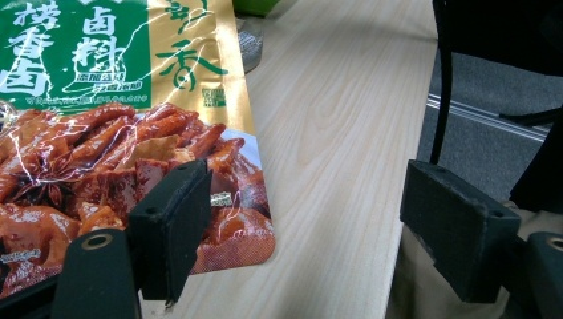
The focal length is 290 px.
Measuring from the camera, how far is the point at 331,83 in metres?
0.25

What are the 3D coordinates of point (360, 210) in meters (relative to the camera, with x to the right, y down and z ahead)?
(0.047, 0.030, 0.171)

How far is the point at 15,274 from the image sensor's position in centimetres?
13.2

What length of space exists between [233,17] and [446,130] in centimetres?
114.5

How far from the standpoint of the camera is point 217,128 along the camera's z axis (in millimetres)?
174

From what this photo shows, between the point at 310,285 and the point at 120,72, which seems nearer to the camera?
the point at 310,285

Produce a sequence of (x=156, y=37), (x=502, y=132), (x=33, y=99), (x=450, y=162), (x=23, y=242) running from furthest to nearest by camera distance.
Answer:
(x=502, y=132) > (x=450, y=162) > (x=156, y=37) > (x=33, y=99) > (x=23, y=242)

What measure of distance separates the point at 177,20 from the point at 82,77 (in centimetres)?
7.2

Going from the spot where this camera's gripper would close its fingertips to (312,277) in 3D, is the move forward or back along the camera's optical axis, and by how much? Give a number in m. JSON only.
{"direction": "forward", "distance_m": 0.032}

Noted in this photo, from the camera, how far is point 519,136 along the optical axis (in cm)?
112.9

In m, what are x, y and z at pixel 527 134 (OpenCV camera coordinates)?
(0.978, -0.099, 1.136)

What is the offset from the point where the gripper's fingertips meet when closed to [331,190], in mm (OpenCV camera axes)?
(21, 12, 65)

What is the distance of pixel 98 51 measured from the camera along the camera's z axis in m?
0.18

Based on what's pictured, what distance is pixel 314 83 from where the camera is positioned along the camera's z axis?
0.807ft

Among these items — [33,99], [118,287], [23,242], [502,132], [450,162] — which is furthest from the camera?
[502,132]

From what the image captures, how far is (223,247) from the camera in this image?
0.15 metres

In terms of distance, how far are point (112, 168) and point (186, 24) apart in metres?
0.11

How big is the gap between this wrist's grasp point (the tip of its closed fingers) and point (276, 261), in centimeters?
5.9

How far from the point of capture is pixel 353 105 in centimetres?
23.1

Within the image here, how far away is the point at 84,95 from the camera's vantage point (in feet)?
0.55

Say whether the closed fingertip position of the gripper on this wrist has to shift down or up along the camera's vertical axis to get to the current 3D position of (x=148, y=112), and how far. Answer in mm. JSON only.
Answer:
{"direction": "up", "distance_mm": 35}

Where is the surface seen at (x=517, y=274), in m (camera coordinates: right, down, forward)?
(0.053, 0.026, 0.064)

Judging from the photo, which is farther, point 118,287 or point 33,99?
point 33,99

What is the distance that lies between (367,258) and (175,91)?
147 mm

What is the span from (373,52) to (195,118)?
0.649ft

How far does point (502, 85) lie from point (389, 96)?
4.815 feet

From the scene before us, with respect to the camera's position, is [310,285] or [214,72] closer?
[310,285]
